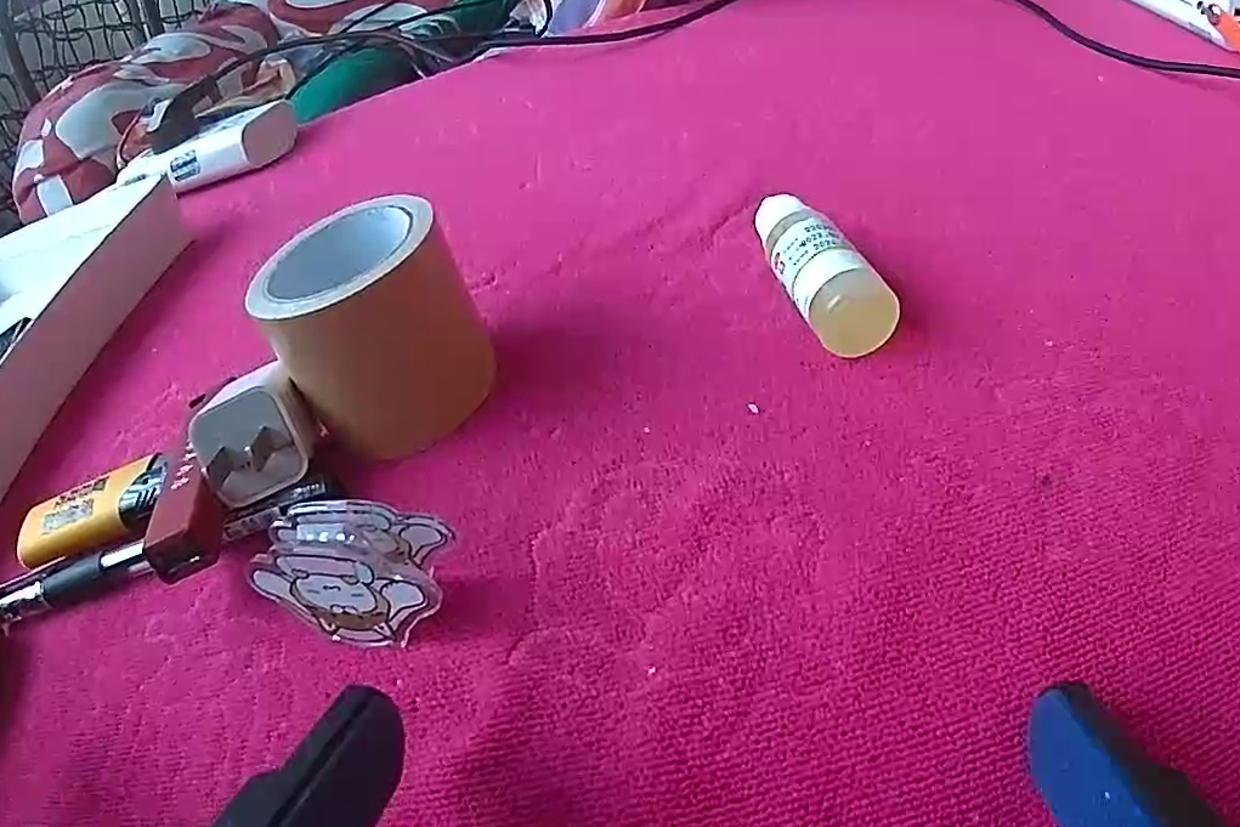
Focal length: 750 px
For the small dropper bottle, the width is 1.9 centimetres.
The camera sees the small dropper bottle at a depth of 16.4 centimetres.
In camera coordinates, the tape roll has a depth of 14.3 centimetres.
